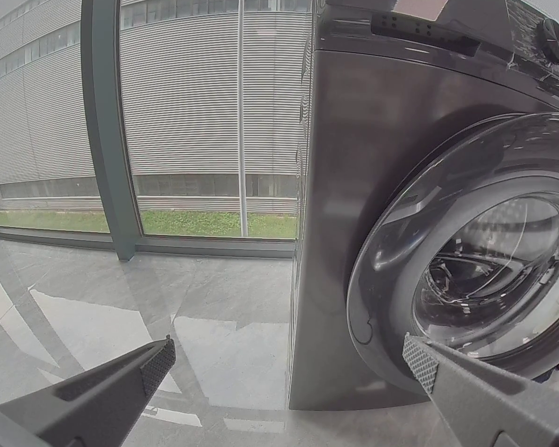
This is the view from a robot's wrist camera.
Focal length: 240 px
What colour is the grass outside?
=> The grass outside is green.
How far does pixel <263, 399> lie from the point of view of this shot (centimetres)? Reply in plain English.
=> Roughly 55.1 cm.
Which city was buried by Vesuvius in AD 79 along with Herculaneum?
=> Pompeii was buried along with Herculaneum when Vesuvius erupted in AD 79.
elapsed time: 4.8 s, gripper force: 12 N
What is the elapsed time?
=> 4.8 s
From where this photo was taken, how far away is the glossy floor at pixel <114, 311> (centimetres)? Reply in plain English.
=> 78.4 cm, roughly.
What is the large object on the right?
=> It is a front-loading washing machine.
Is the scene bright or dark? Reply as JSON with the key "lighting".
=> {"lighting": "bright"}
